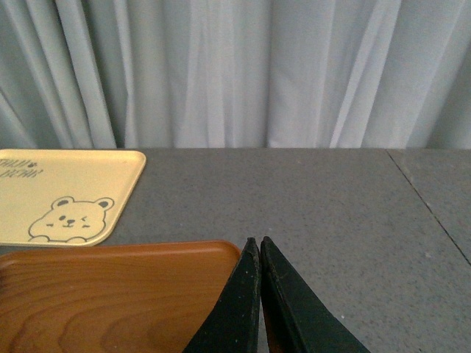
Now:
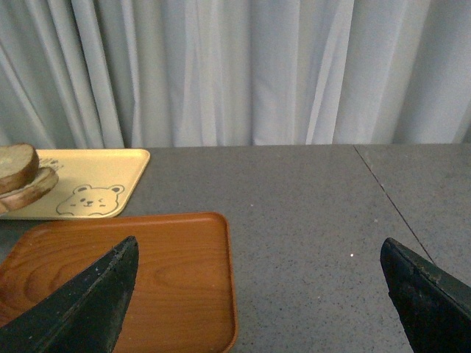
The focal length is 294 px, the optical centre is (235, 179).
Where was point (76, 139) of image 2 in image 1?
[59, 136]
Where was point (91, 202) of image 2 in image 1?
[73, 221]
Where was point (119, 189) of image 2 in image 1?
[108, 203]
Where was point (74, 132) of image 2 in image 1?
[57, 129]
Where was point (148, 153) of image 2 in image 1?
[143, 156]
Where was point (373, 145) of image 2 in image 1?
[409, 150]
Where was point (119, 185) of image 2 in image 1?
[108, 198]
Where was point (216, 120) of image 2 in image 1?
[225, 118]
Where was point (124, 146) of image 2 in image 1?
[116, 146]
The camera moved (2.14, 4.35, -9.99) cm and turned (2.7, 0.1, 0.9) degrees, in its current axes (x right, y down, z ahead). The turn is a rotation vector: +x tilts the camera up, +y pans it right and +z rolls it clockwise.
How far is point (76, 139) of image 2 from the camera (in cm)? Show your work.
Match in image 1: (59, 136)
Lens distortion: small
With the camera's turn undone = (59, 136) rotated by (-2.7, -0.1, -0.9) degrees = (59, 153)
Parallax in x = 59 - 76 = -17 px
Pixels from centre = 59 - 235 = -176 px
Depth = (focal length · move right - pixels from centre · move ahead) / parallax = (294 · 2.14 - (-176) · (-9.99)) / (-17) = (629.16 - 1758.24) / (-17) = -1129.08 / (-17) = 66.4 cm
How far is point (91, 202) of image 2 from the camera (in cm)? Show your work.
Match in image 1: (73, 221)
Lens distortion: small
With the camera's turn undone = (73, 221) rotated by (-2.7, -0.1, -0.9) degrees = (72, 238)
Parallax in y = 238 - 202 = 36 px
Pixels from centre = 238 - 179 = 59 px
Depth = (focal length · move down - pixels from centre · move ahead) / parallax = (294 · 4.35 - 59 · (-9.99)) / 36 = (1278.9 - (-589.41)) / 36 = 1868.31 / 36 = 51.9 cm
